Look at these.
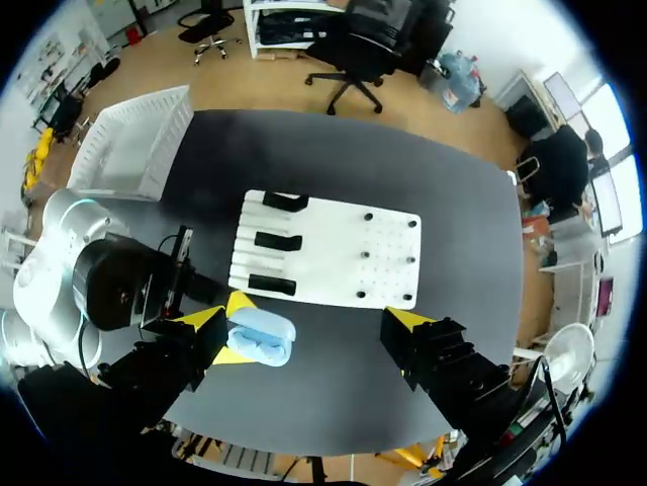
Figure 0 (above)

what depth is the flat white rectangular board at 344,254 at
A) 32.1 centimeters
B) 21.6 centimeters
A
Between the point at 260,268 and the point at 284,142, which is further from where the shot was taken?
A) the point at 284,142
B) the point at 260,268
A
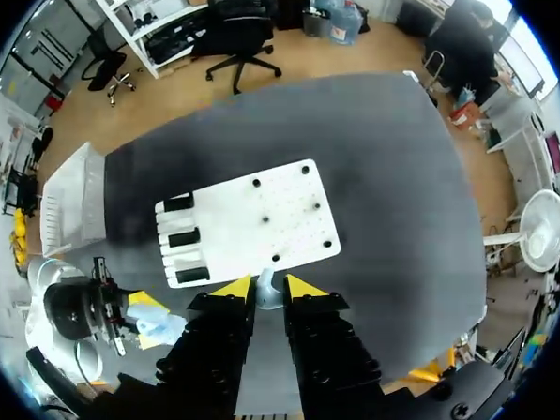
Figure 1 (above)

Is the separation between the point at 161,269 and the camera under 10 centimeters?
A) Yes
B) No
B
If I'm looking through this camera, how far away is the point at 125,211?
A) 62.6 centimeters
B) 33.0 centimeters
B
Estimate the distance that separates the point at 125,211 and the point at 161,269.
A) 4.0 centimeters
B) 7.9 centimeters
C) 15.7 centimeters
C
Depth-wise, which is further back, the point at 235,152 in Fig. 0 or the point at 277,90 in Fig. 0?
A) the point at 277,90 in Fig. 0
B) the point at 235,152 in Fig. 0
A
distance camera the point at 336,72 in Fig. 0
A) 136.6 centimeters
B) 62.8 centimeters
A
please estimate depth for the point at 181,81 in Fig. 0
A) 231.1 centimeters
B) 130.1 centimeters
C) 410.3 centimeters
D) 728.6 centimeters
B
